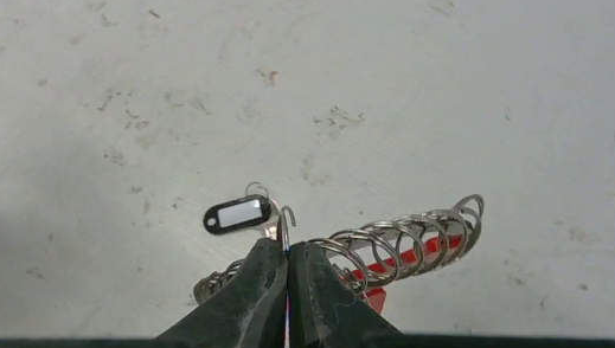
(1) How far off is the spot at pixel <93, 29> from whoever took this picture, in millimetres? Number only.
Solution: 445
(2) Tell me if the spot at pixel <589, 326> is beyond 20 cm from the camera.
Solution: Yes
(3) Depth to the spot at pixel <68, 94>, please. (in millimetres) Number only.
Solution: 417
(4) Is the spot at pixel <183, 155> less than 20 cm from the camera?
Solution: No
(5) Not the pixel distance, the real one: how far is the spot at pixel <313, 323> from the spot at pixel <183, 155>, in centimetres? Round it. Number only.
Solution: 32
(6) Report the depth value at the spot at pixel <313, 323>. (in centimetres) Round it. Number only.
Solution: 8
